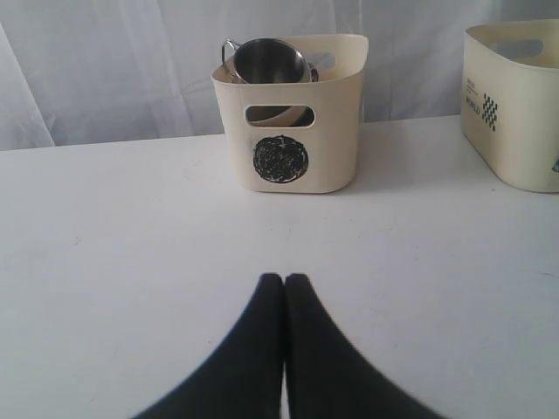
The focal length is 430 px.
The spot at (x=15, y=258) is at a depth of 46 cm.
Measured from the camera, the spot at (x=506, y=318) is 34 cm away.
The spot at (x=536, y=120) lies at a distance from the spot at (x=310, y=43) of about 34 cm.
